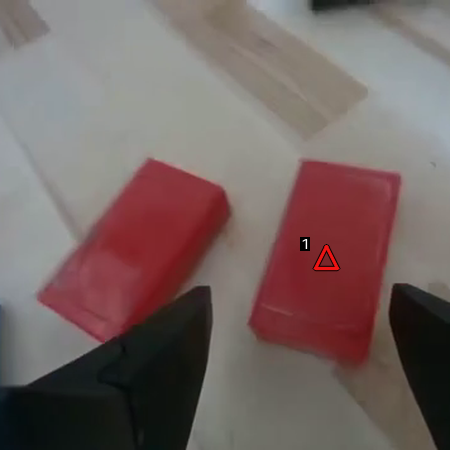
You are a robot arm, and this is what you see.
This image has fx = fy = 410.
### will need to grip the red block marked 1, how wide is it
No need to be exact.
~3 centimeters.

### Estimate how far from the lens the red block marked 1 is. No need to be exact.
~12 centimeters.

